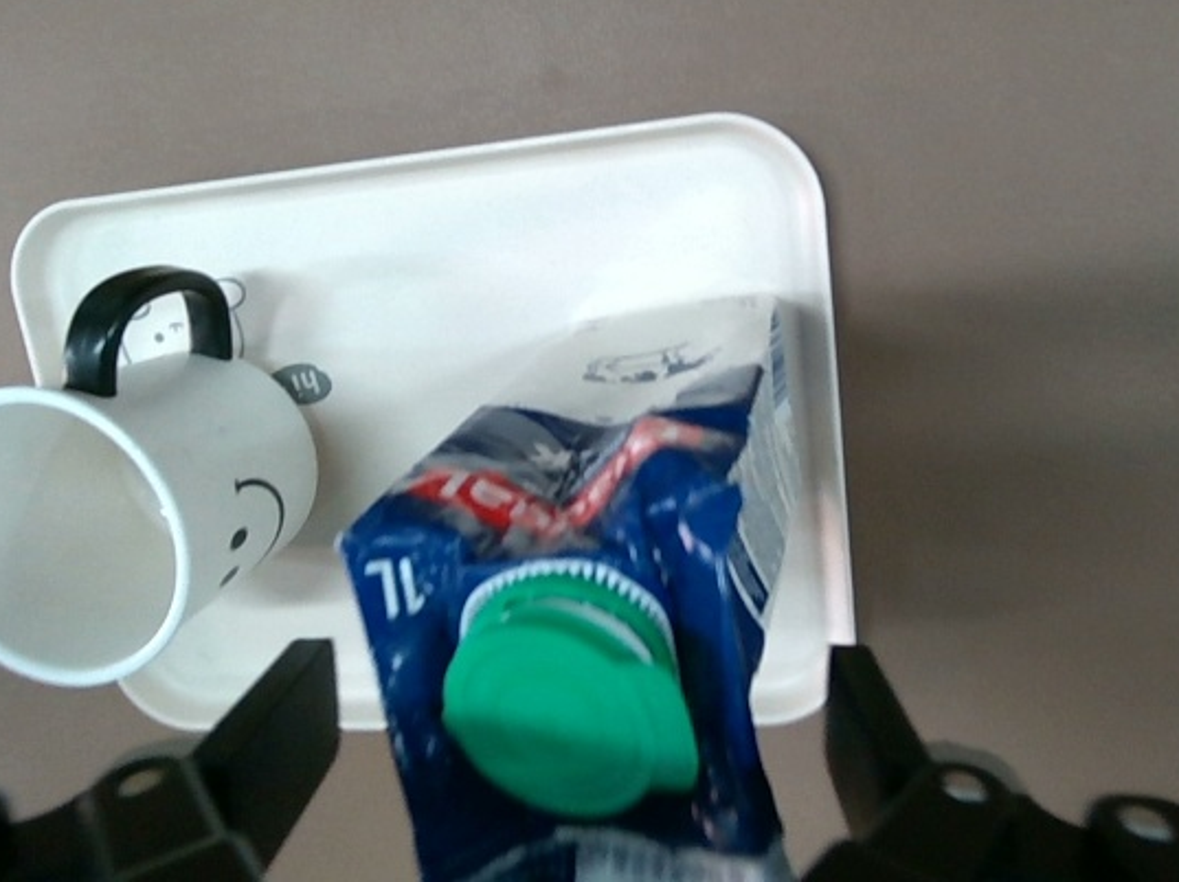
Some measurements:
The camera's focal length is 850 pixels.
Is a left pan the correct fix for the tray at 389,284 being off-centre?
yes

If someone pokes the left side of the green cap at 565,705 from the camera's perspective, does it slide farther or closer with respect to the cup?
farther

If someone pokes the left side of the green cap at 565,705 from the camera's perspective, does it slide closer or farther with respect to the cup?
farther

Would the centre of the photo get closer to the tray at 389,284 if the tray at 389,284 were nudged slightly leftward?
no

